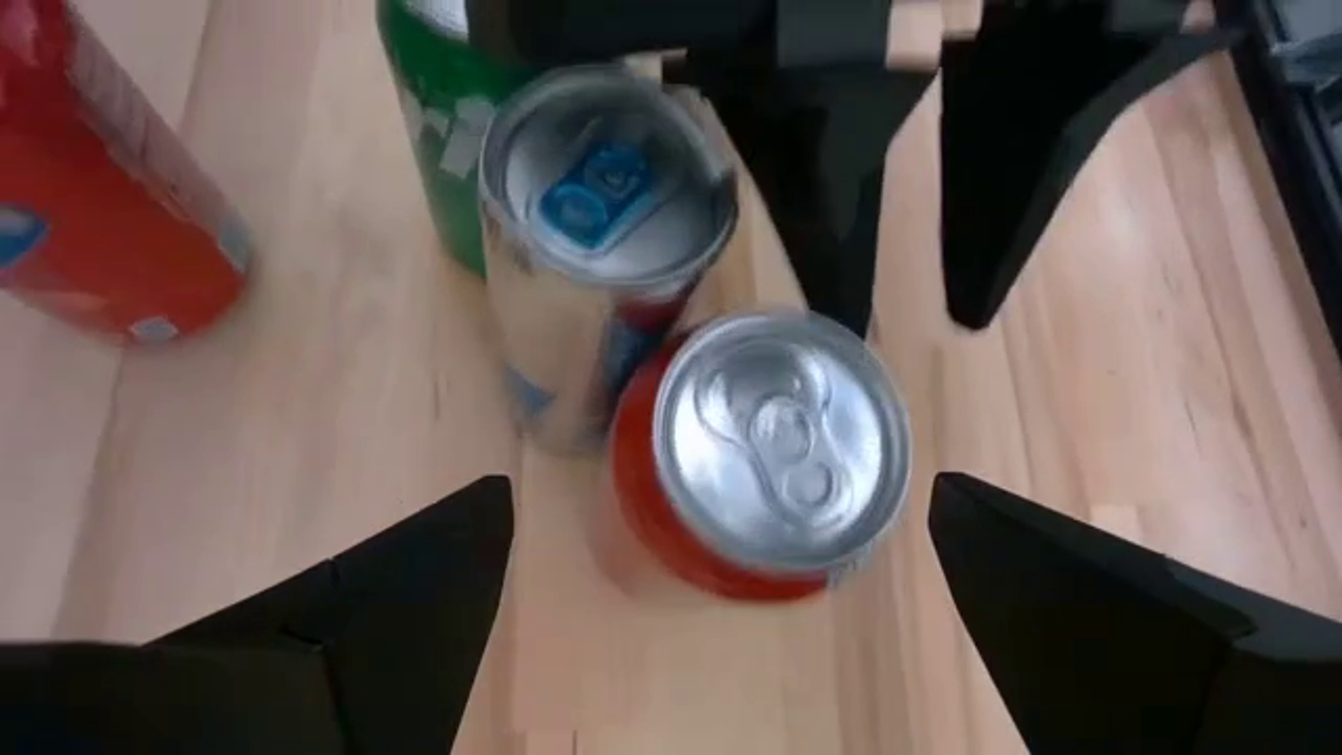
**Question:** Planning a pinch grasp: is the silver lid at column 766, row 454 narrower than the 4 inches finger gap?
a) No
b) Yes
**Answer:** b

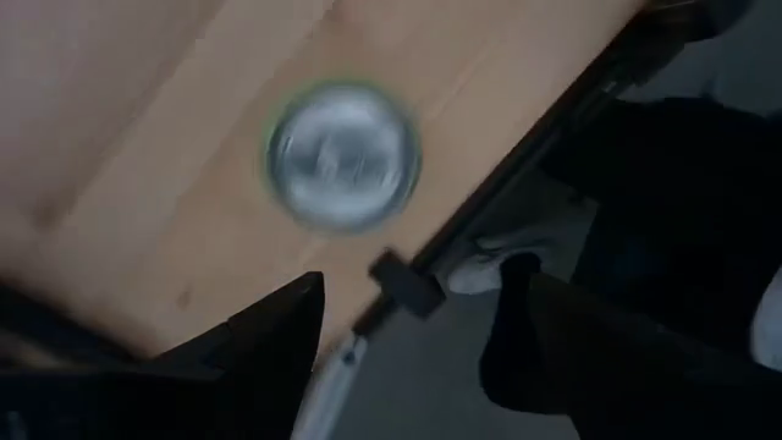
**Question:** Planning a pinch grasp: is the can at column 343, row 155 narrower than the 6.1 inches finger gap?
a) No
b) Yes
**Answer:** b

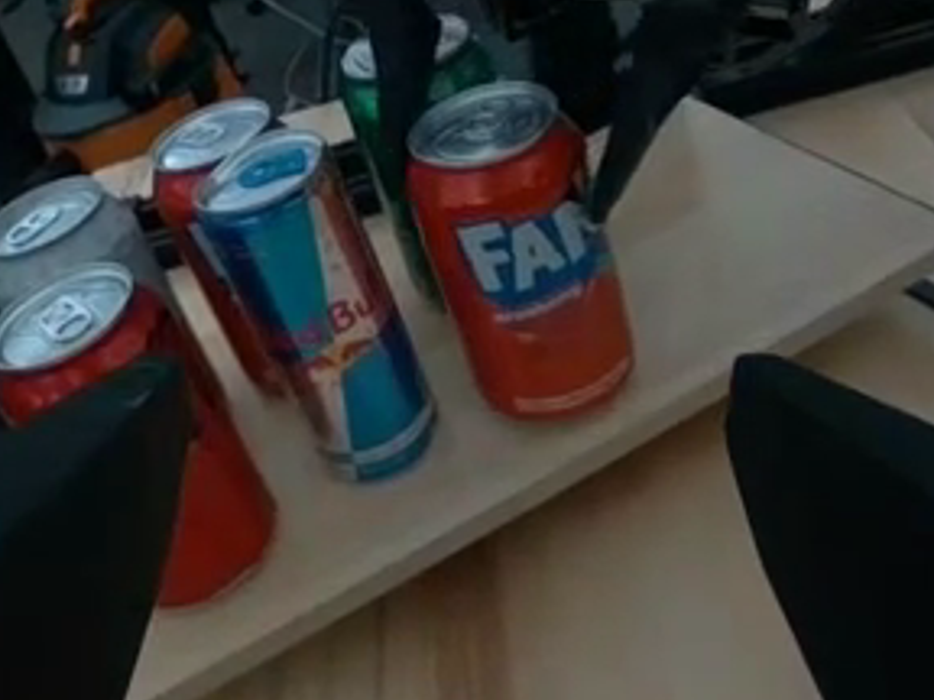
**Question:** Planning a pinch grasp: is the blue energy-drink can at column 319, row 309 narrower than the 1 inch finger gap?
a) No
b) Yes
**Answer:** a

